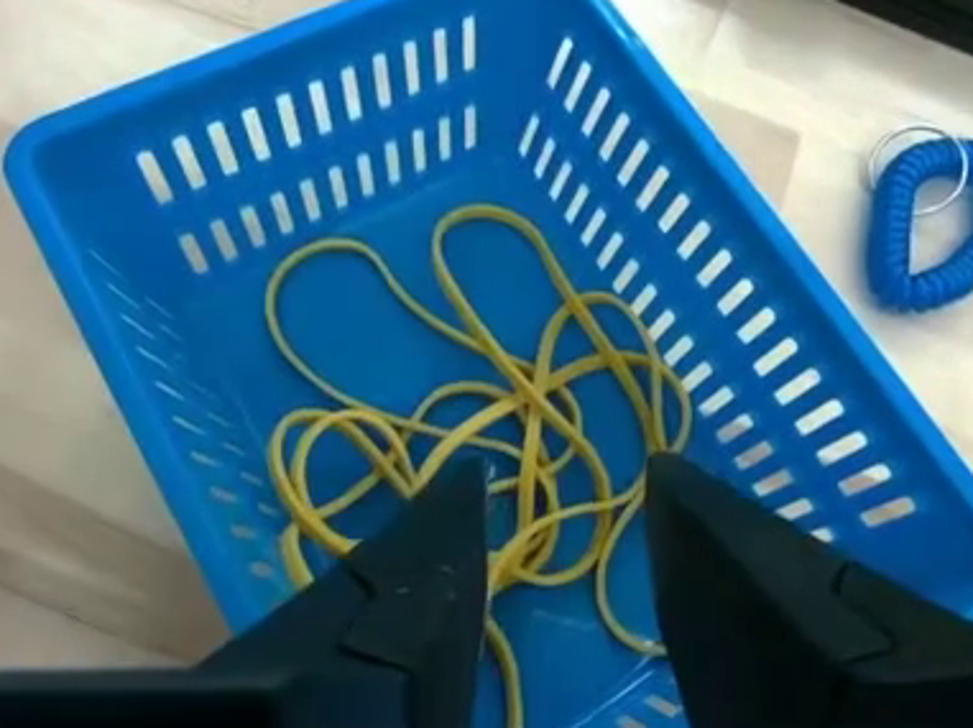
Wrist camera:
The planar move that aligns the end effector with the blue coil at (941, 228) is 10.6 centimetres right and 1.0 centimetres up.
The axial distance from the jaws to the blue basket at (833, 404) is 5.2 centimetres.
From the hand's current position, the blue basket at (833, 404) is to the right.
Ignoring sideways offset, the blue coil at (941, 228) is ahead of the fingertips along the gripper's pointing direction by 12.5 centimetres.
